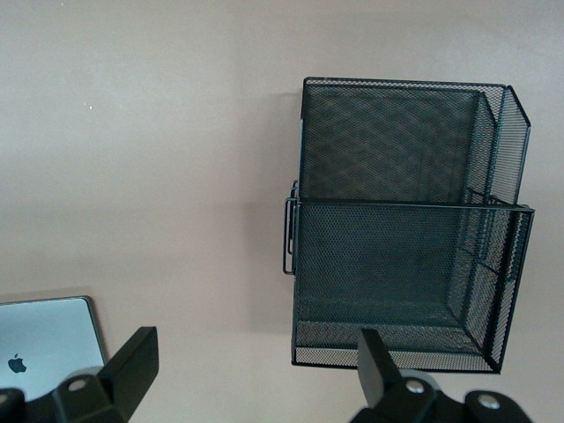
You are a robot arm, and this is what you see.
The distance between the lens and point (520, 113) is 37.1 cm.
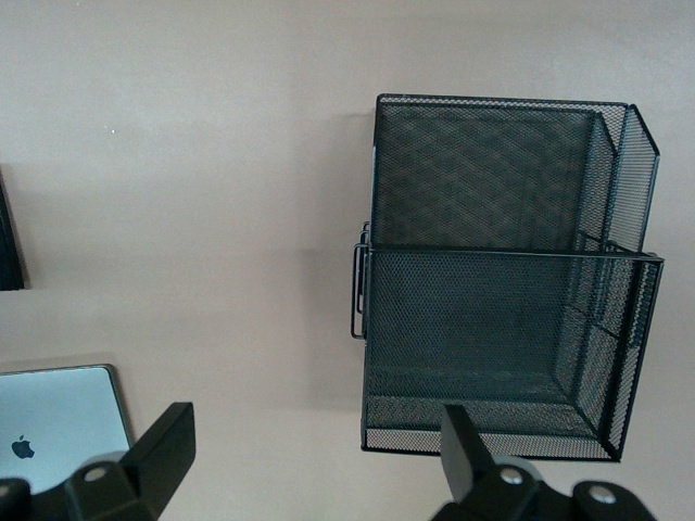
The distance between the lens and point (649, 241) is 49.1 cm.
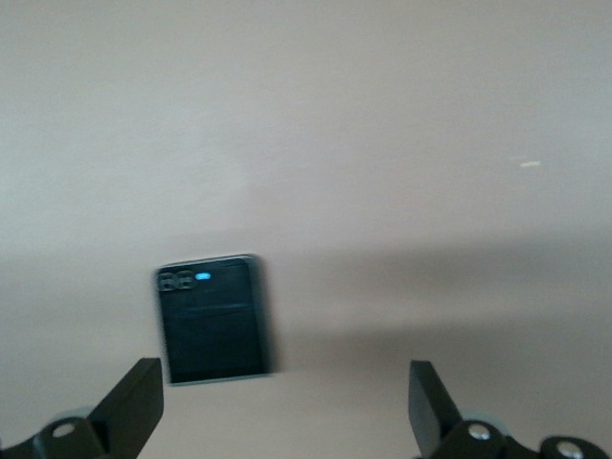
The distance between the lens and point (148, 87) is 29.8 cm.
